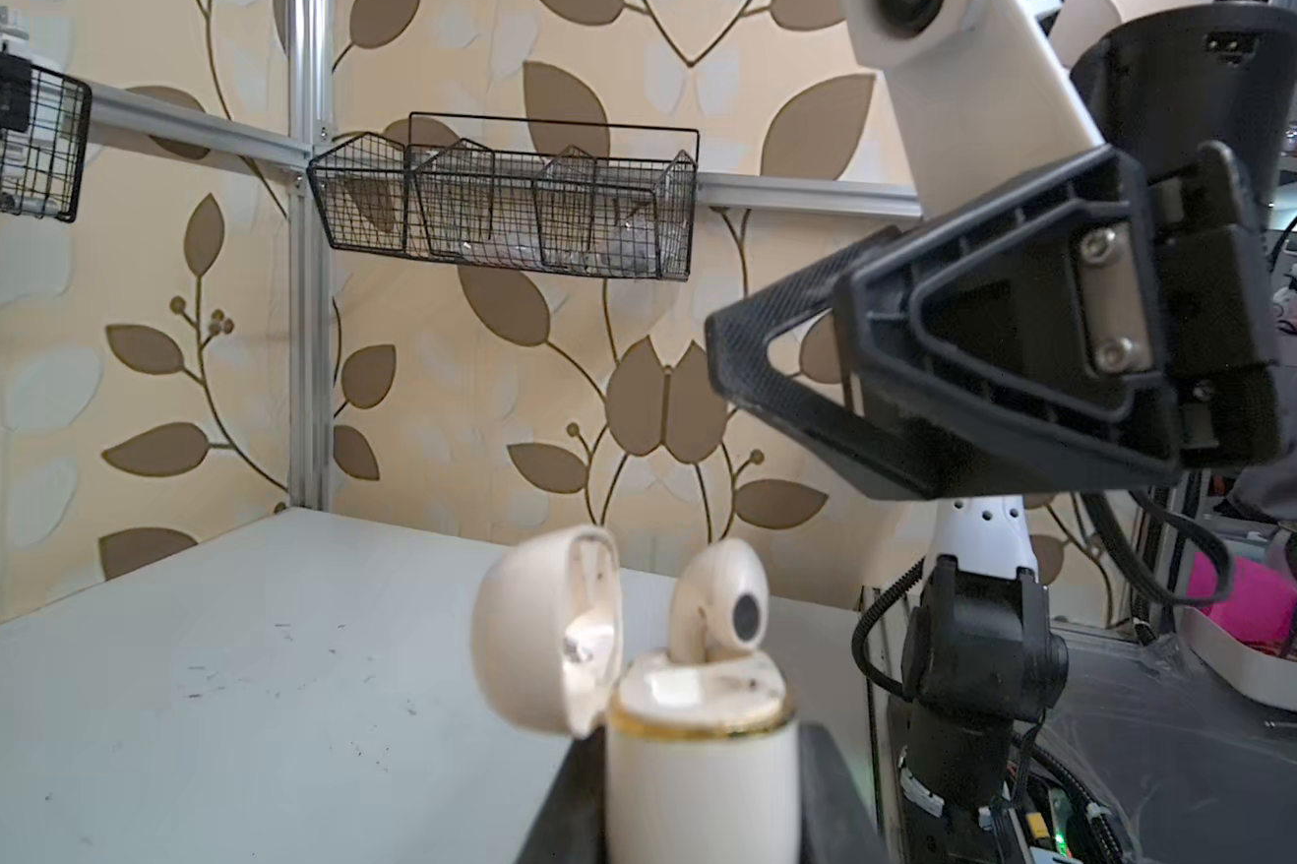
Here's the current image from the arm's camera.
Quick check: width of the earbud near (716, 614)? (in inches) 0.5
